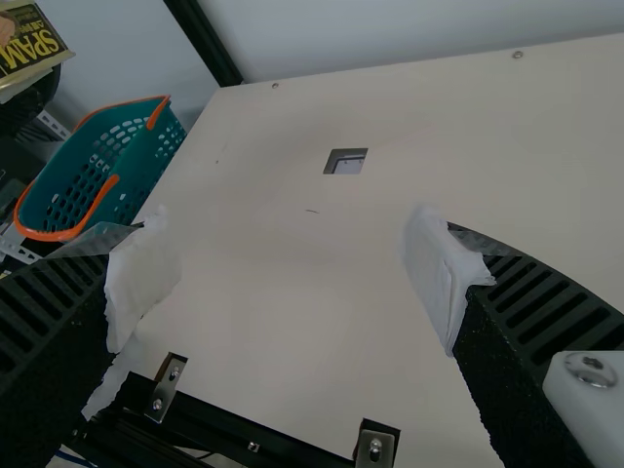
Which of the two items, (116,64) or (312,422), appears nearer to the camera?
(312,422)

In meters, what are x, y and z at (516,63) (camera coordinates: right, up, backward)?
(0.298, 0.249, -0.554)

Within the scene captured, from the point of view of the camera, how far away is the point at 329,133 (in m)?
0.628

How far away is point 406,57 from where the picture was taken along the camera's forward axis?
0.672 meters

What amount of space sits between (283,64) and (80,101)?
721mm

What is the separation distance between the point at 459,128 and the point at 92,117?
2.669ft

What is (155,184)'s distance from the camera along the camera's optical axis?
791 millimetres

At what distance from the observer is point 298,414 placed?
40.3 cm

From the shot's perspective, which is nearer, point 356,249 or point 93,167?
point 356,249

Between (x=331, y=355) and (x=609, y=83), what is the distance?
0.483 meters

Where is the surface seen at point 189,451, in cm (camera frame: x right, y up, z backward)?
(-14.2, -25.2, -43.8)

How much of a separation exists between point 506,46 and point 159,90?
0.790 metres

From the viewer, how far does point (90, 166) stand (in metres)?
0.885

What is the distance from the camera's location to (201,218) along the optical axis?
2.079ft

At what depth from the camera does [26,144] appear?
117.7 centimetres

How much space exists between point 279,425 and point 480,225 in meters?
0.317

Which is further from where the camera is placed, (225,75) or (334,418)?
(225,75)

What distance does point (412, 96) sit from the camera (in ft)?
1.966

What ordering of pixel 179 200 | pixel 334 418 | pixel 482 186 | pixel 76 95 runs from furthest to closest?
pixel 76 95 > pixel 179 200 > pixel 482 186 > pixel 334 418

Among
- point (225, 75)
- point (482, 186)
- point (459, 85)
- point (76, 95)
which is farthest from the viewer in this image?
point (76, 95)

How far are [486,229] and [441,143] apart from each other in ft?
0.494

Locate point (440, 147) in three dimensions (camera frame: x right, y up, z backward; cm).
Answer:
(17.5, 11.8, -52.5)

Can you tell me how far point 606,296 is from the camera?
358 mm
